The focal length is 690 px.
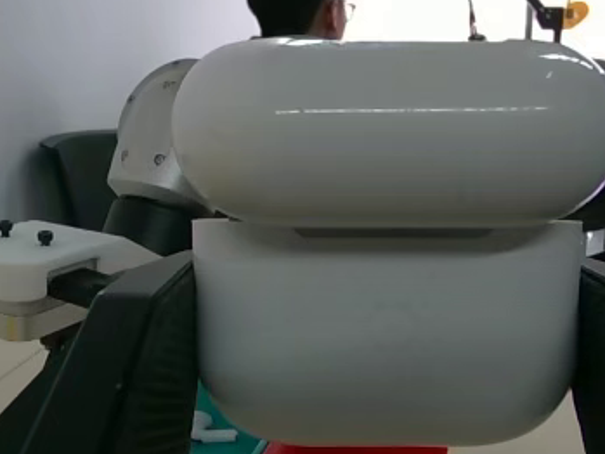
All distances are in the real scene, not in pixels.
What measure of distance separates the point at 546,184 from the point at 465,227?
1.1 centimetres

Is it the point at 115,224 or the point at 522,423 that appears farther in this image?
the point at 115,224

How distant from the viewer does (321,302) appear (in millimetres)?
87

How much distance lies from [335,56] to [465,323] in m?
0.036

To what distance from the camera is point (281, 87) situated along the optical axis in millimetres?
78

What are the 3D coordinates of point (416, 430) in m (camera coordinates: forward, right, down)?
(0.088, 0.015, 0.026)

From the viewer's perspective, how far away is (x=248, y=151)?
0.256 feet

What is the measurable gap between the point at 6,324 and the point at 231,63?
0.206 meters

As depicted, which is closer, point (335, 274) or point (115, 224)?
point (335, 274)

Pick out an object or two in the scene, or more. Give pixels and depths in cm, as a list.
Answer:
- case (389,337): 8.5 cm

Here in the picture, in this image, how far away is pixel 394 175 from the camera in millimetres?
77

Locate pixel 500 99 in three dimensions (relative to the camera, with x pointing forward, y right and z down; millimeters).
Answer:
(75, 22, -14)

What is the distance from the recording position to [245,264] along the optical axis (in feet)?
0.290

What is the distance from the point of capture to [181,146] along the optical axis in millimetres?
81

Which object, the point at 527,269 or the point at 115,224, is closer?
the point at 527,269

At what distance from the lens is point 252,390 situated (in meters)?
0.090

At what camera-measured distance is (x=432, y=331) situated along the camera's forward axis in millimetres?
84
